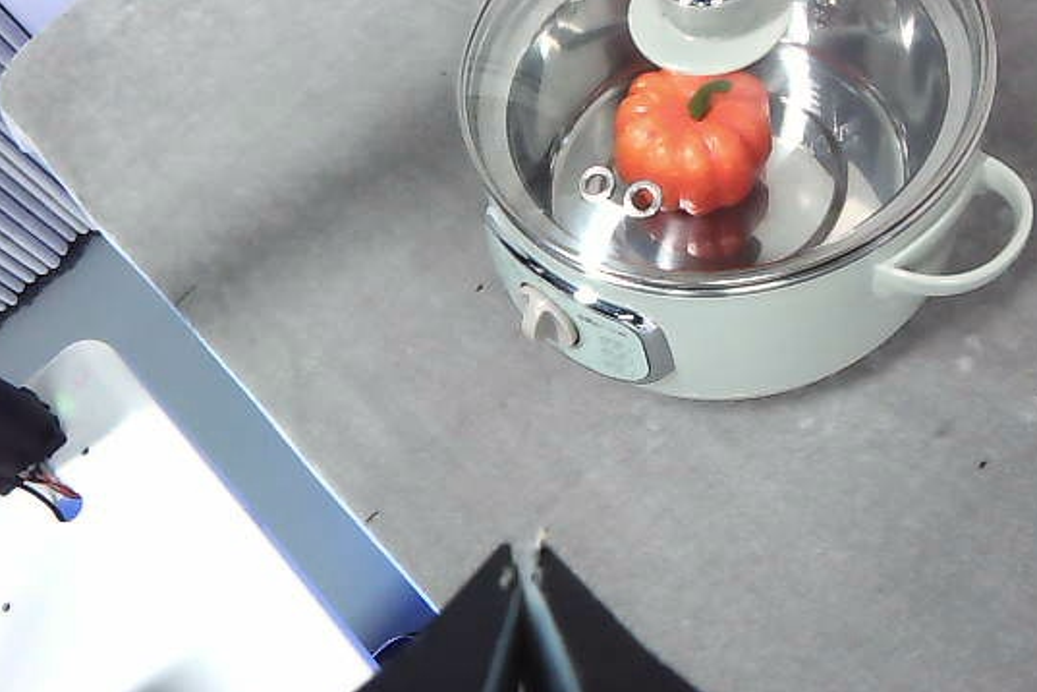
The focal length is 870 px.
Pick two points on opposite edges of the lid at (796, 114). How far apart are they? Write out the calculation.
Real size ≈ 23.9 cm
Opposite edges: (462, 114), (985, 114)
Size in pixels = 985 − 462 = 523 px
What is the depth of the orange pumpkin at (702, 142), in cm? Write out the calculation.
Real size ≈ 7.9 cm
Opposite edges: (615, 140), (771, 144)
Size in pixels = √((771 − 615)² + (144 − 140)²) = 156 px
Distance = focal length × real size ÷ size in pixels = 870 × 7.9 ÷ 156 = 44.1 cm
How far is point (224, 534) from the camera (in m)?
0.521
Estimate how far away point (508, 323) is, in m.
0.539
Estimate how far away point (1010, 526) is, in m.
0.429
